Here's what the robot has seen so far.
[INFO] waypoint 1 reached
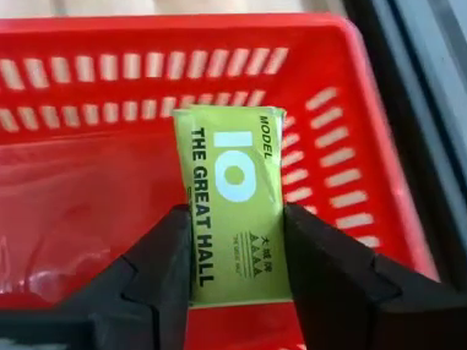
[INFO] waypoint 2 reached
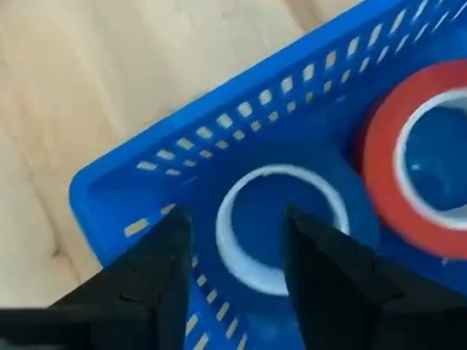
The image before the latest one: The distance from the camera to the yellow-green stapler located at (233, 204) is 0.104 meters.
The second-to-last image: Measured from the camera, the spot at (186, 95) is 0.143 meters away.
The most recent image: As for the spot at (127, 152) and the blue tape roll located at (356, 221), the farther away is the blue tape roll located at (356, 221).
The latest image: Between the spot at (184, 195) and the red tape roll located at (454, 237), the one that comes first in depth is the red tape roll located at (454, 237).
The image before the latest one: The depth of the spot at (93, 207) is 0.146 meters.
